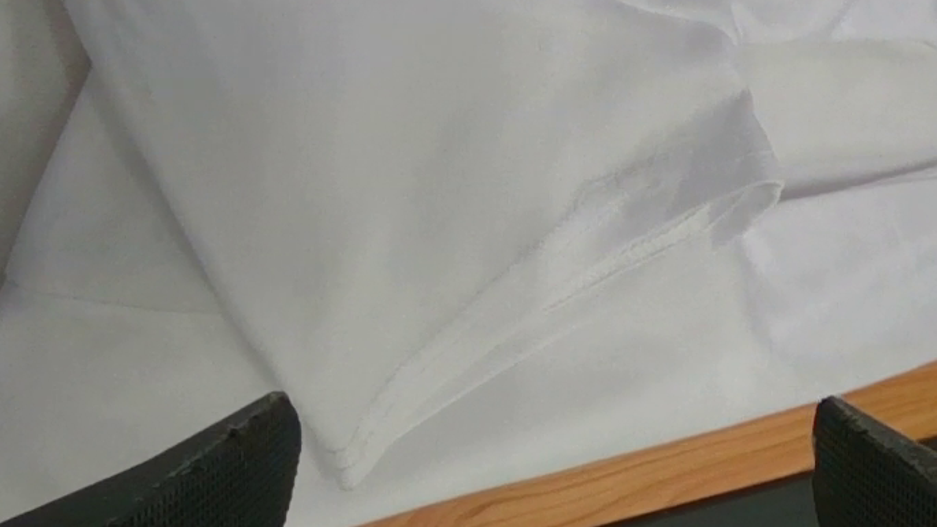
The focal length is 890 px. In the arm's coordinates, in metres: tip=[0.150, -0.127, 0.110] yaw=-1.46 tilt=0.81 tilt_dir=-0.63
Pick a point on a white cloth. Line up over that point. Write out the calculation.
White cloth: at (486, 28)
Going straight down, the gripper lands at: (320, 263)
Error right in the image ≈ 0.051 m
Error up in the image ≈ 0.059 m
Image right, in the arm's axes = (cos(yaw), sin(yaw)) = (cos(-1.46), sin(-1.46)) = (0.111, -0.994)
Image up, in the arm's axes = (-sin(yaw), cos(yaw)) = (0.994, 0.111)
Move = error right × image right + error up × image up = 0.051 × (0.111, -0.994) + 0.059 × (0.994, 0.111) = (0.064, -0.044) m
Goal = tip + move = (0.150, -0.127) + (0.064, -0.044) = (0.214, -0.171) m
Distance to move = √(0.064² + (-0.044)²) = 0.078 m
Lined up before moving (within 0.02 m)? 0.078 ≥ 0.02, so no
